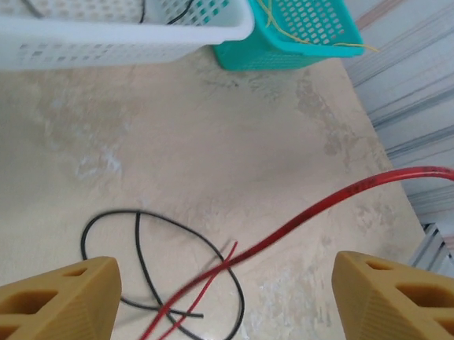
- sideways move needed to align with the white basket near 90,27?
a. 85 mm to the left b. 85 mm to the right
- a
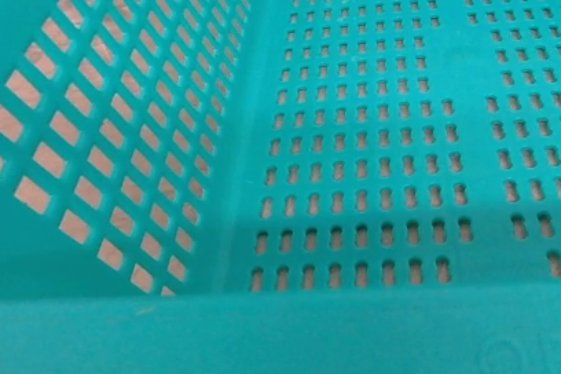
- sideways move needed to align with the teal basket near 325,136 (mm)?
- 17 mm to the left
